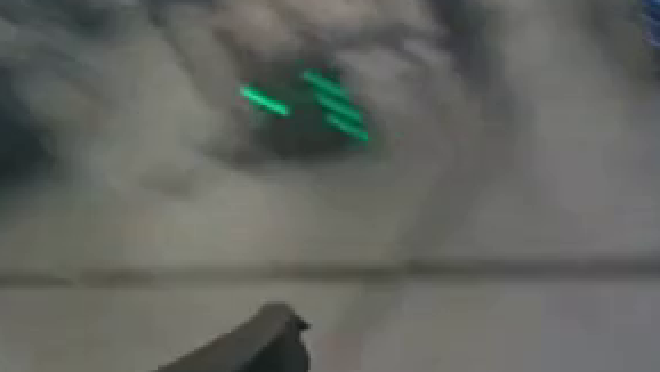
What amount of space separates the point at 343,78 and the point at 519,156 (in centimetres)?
103.9

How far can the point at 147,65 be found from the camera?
374.3 centimetres

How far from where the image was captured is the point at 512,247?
2233 mm

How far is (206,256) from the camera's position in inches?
119.09

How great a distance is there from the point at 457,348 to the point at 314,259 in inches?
32.56

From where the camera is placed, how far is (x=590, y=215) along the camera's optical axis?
2.194m

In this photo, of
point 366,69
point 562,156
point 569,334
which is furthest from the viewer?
point 366,69

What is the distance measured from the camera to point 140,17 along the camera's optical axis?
12.077 ft

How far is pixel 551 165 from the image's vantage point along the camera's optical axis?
2.544 meters

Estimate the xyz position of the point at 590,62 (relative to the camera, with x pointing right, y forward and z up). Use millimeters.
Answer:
(1017, 2806, 487)

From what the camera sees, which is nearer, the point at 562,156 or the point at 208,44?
the point at 562,156

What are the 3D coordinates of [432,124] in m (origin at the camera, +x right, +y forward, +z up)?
(0.456, 3.244, 0.269)

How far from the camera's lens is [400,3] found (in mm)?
3271

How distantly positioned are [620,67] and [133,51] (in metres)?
2.243

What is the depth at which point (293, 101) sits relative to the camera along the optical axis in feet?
11.522

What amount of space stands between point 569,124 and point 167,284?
1615 millimetres

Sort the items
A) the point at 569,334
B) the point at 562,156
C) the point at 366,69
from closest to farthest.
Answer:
1. the point at 569,334
2. the point at 562,156
3. the point at 366,69

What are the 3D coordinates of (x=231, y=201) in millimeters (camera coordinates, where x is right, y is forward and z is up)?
(-418, 3435, -76)

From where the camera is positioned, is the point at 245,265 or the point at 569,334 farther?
the point at 245,265

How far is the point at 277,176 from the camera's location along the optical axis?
11.334ft

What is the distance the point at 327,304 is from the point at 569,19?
1.477 meters

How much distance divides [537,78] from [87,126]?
7.094ft
